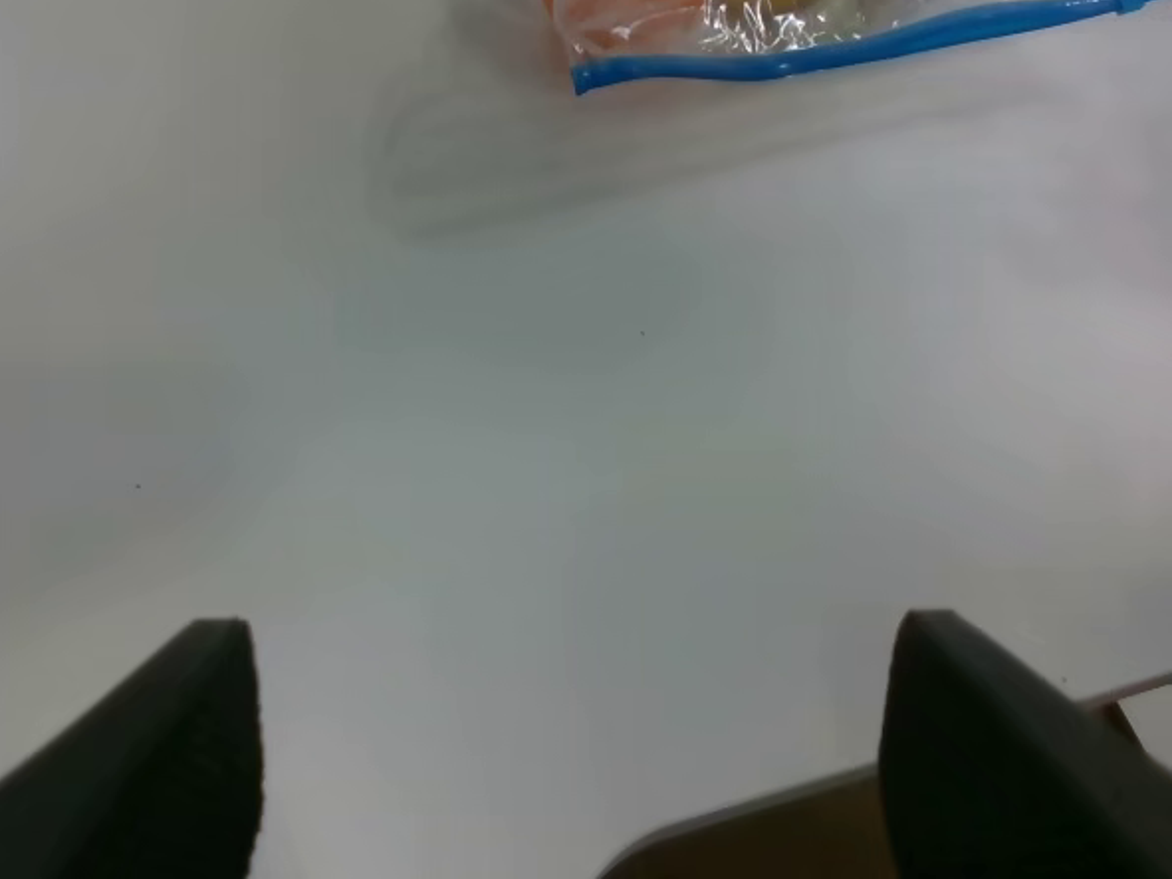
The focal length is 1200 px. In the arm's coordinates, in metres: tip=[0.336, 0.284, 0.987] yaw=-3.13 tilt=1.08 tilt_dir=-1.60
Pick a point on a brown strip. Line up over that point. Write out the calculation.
Brown strip: at (756, 830)
Spot straight below the gripper: below the picture
Offset right in the picture ≈ 0.074 m
Offset up in the picture ≈ 0.075 m
Picture right, in the arm's axes = (cos(yaw), sin(yaw)) = (cos(-3.13), sin(-3.13)) = (-1.000, -0.012)
Picture up, in the arm's axes = (-sin(yaw), cos(yaw)) = (0.012, -1.000)
Move = offset right × picture right + offset up × picture up = 0.074 × (-1.000, -0.012) + 0.075 × (0.012, -1.000) = (-0.073, -0.076) m
New position = tip + move = (0.336, 0.284) + (-0.073, -0.076) = (0.263, 0.208) m
Distance to move = √((-0.073)² + (-0.076)²) = 0.105 m
Lined up already (within 0.02 m)? 0.105 ≥ 0.02, so no
